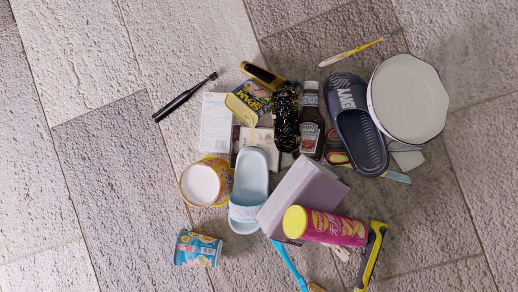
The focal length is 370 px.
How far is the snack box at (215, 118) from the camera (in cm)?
97.2
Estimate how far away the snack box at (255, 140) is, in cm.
93.8
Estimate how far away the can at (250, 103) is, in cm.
91.8
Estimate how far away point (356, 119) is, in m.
0.812
